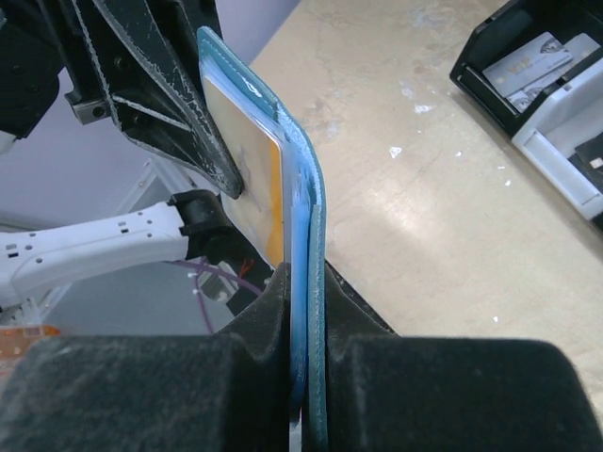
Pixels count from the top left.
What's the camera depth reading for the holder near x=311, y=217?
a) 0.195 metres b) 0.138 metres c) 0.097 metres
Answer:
c
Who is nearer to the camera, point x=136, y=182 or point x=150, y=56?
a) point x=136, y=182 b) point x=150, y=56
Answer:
b
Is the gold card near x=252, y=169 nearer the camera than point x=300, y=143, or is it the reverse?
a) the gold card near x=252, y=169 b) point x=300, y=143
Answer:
b
